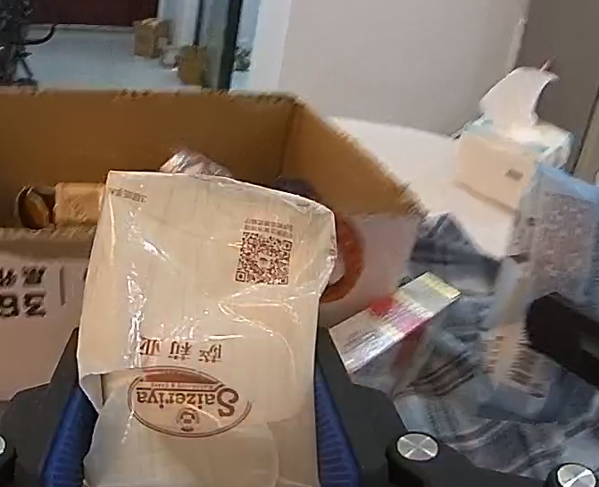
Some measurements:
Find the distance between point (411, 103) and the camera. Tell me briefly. 189.2 cm or so.
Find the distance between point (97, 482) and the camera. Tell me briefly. 8.8 cm or so.
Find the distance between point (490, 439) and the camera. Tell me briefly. 25.0 cm or so.
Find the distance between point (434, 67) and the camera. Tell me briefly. 184.1 cm or so.
